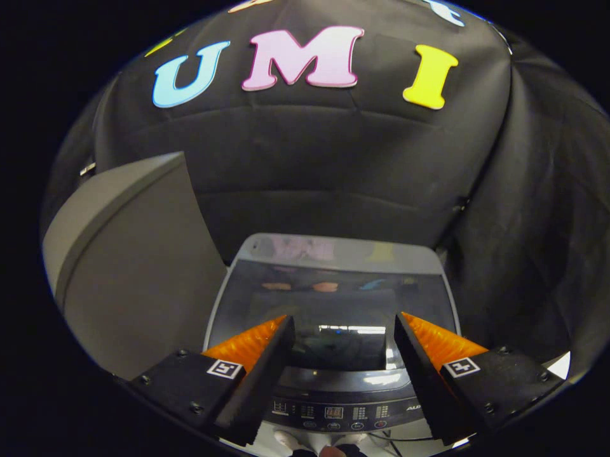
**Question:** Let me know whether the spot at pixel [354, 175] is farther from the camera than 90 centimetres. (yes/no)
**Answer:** no

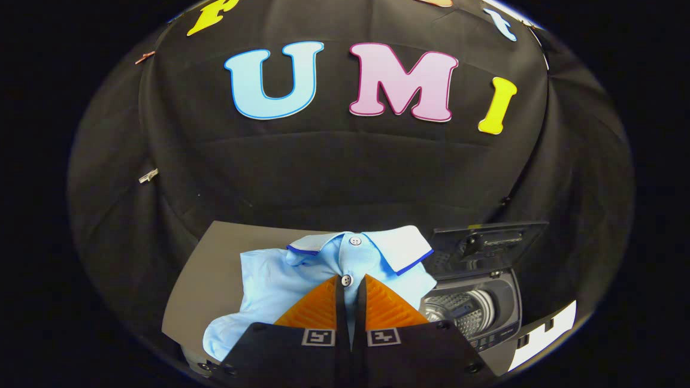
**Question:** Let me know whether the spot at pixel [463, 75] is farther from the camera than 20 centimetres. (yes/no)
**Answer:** yes

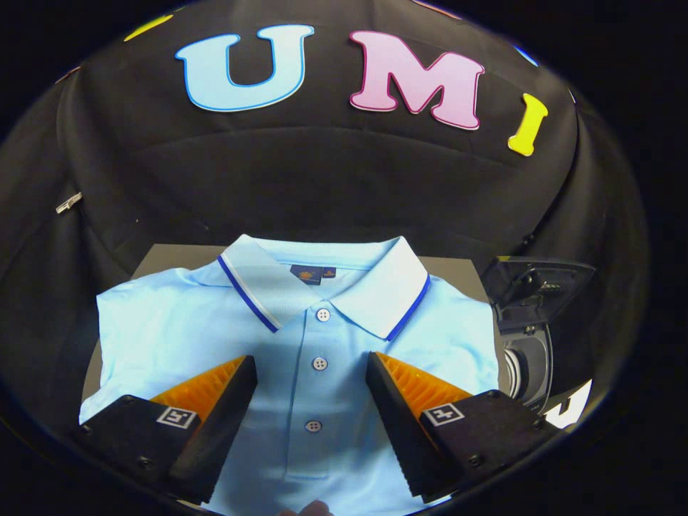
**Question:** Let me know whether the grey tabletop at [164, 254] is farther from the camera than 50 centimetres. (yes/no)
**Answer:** no

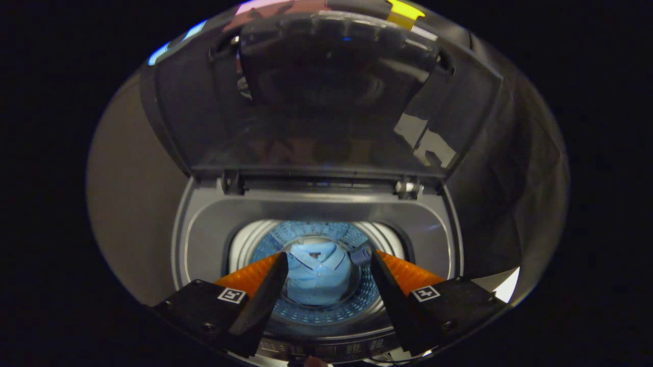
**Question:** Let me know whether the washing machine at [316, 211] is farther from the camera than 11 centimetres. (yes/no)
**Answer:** yes

